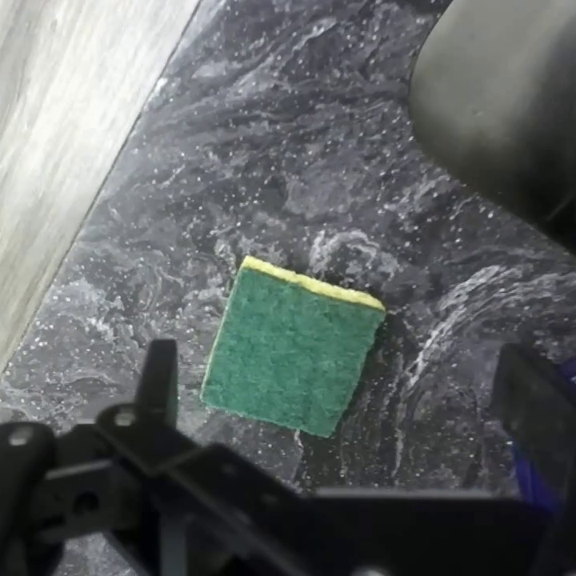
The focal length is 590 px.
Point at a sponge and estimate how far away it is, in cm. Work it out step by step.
Position in the image: (291, 352)
Endpoints: (219, 328), (361, 373)
Apparent span = √((361 − 219)² + (373 − 328)²) = 149 px
Real span ≈ 7.2 cm
Depth = focal length × real span ÷ apparent span = 590 × 7.2 ÷ 149 = 28.5 cm
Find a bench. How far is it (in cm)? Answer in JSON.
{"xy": [272, 160], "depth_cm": 26.4}
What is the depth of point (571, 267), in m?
0.269
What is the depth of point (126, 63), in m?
1.149
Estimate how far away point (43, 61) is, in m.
1.167
